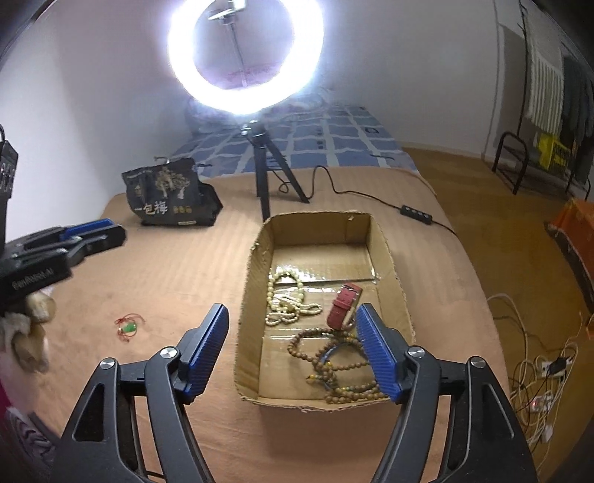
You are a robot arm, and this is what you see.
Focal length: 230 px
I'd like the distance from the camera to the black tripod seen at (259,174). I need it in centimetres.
39.1 centimetres
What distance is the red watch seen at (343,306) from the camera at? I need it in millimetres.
232 millimetres
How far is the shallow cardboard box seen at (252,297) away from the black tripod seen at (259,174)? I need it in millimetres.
226 millimetres
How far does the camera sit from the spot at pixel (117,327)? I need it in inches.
11.5 inches
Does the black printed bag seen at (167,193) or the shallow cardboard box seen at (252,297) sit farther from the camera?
the black printed bag
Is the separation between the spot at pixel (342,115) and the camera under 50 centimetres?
nope
